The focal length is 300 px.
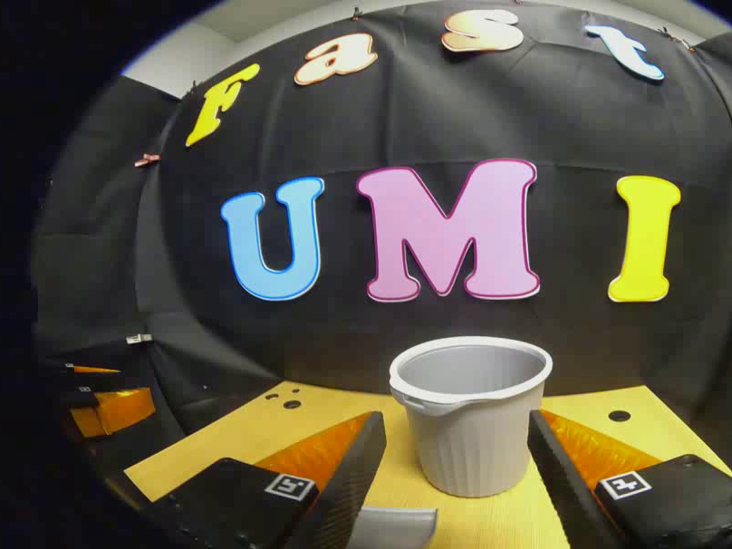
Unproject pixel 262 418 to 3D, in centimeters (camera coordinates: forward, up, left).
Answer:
(64.4, -40.5, 30.4)

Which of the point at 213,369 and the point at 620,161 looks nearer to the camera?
the point at 620,161

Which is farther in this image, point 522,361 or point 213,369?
point 213,369

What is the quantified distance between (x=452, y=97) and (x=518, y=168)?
0.233 metres

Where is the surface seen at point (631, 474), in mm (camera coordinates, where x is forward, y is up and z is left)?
(40, -76, -78)

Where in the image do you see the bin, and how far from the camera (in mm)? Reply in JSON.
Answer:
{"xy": [470, 423], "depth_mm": 248}

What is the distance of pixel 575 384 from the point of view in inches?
18.54

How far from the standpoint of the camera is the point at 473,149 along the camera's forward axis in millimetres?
491

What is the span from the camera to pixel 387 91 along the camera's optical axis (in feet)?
1.793

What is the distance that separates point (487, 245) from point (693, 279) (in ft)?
1.567

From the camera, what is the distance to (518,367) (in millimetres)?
356

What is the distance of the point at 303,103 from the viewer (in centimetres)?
63.5

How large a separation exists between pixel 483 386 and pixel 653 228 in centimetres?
48.0

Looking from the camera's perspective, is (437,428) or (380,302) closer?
(437,428)

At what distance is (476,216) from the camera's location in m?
0.510

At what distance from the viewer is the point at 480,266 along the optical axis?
525 mm

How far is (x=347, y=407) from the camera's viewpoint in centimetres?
67.5

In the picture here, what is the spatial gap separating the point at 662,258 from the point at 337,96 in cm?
85.2
